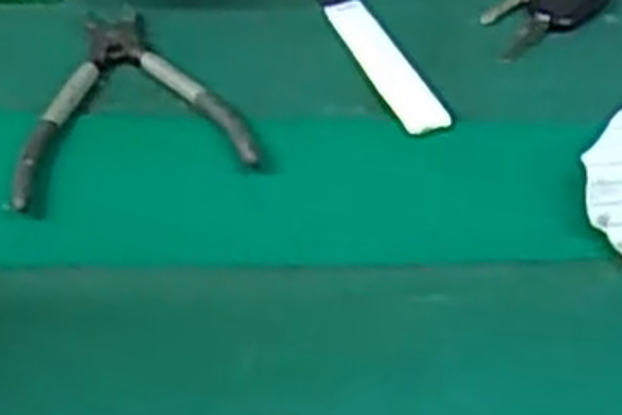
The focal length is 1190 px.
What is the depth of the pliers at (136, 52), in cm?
57.6
